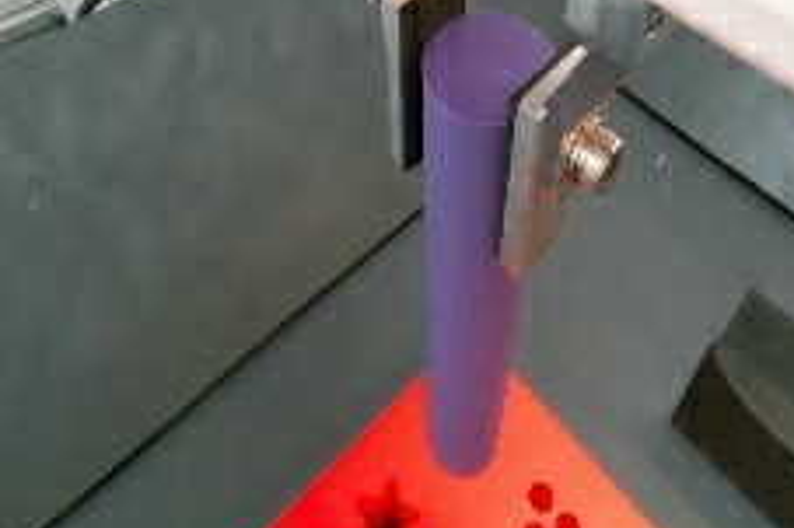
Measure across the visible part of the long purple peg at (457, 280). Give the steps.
Real size ≈ 15.2 cm
Edge pixels: (434, 456), (492, 16)
Size in the image = √((492 − 434)² + (456 − 16)²) = 444 px
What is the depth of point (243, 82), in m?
0.407
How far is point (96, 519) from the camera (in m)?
0.360
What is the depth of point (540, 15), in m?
0.566
